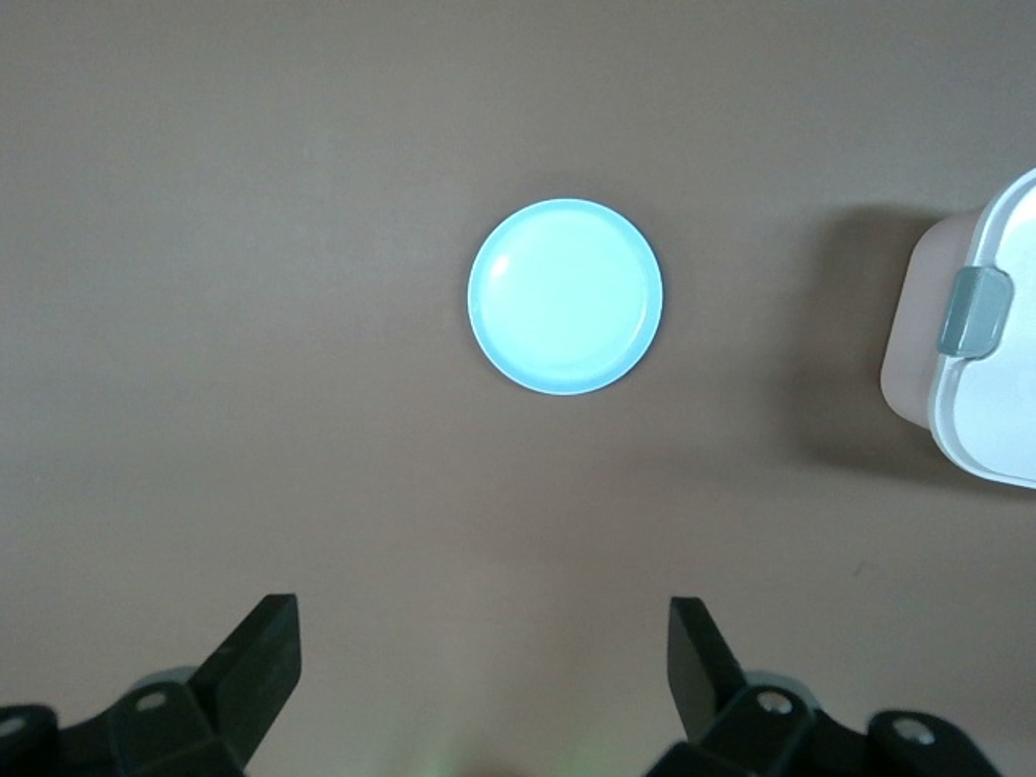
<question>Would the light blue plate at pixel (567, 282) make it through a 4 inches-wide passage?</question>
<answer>nope</answer>
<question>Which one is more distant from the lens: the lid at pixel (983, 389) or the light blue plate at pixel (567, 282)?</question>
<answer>the light blue plate</answer>
